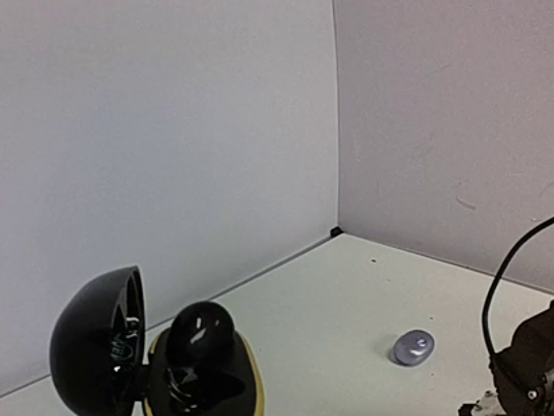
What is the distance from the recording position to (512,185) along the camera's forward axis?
0.80 meters

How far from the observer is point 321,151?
97.9 centimetres

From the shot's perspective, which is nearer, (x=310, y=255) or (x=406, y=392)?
(x=406, y=392)

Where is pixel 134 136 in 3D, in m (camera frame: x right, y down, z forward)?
(-0.200, -0.103, 0.620)

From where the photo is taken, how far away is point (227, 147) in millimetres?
765

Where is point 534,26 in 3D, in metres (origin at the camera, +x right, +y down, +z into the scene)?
(0.460, -0.320, 0.684)

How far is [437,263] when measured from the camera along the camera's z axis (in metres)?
0.88

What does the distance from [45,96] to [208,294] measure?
1.464 ft

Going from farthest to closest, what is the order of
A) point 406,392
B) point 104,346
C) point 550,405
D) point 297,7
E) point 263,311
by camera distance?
point 297,7 → point 263,311 → point 406,392 → point 550,405 → point 104,346

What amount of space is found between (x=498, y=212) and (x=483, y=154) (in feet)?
0.37

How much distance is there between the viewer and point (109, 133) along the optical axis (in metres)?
0.59

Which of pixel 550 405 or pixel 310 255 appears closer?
pixel 550 405

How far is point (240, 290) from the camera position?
0.80m

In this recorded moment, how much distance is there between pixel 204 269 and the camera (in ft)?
2.55

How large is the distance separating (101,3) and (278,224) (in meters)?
0.54

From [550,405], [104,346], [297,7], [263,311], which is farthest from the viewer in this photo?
[297,7]

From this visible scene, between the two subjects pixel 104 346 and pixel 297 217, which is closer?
pixel 104 346

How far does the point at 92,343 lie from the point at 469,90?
2.826 feet

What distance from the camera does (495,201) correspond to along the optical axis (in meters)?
0.82

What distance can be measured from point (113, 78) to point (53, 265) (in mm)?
268

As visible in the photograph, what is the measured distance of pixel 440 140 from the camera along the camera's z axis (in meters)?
0.87

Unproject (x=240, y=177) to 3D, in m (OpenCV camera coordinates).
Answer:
(-0.064, -0.054, 0.803)

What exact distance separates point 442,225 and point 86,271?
27.13 inches
